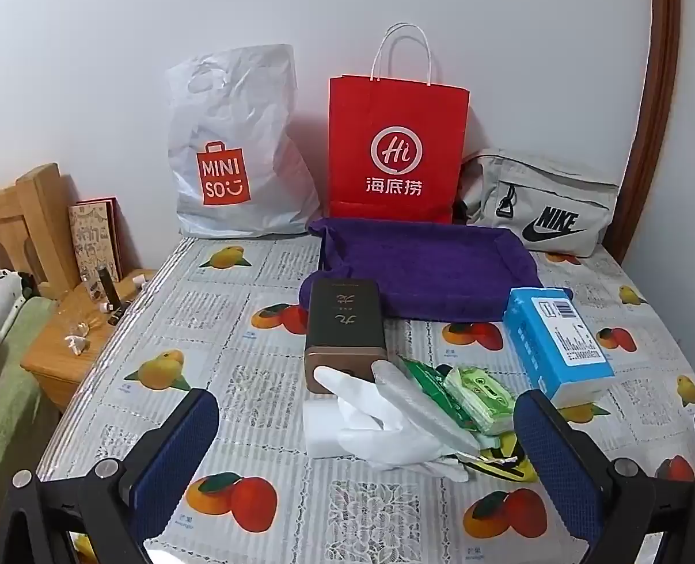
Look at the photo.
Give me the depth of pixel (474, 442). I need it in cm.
25.1

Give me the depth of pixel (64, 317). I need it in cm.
64.1

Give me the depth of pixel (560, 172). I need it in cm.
56.4

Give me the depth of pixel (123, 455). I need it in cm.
26.9

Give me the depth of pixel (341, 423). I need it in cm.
28.7

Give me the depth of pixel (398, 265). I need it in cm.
54.7

